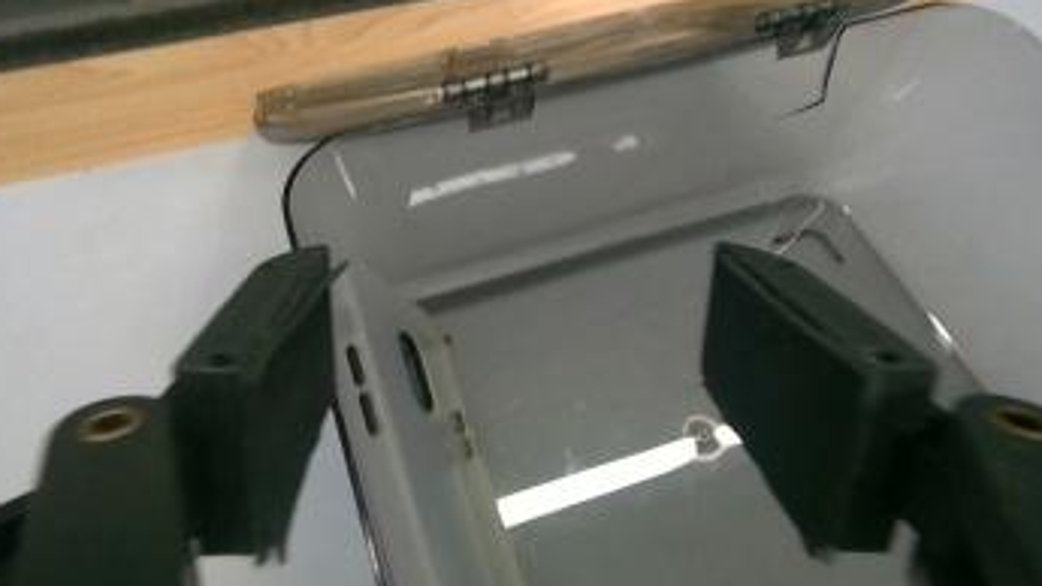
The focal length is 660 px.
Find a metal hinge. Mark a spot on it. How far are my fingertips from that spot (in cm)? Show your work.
Where the fingertips would meet: pixel (513, 291), depth ≈ 11.2 cm
Metal hinge: pixel (493, 95), depth ≈ 17.6 cm
Forward = object depth − fingertip depth = 17.6 − 11.2 = 6.4 cm
Right of the fingertips ≈ 0.1 cm
Down from the fingertips ≈ -4.9 cm
Distance = √(forward² + right² + down²) = √(6.4² + 0.1² + (-4.9)²) = 8.1 cm
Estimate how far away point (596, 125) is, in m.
0.204
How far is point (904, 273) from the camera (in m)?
0.259
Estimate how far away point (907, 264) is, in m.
0.256
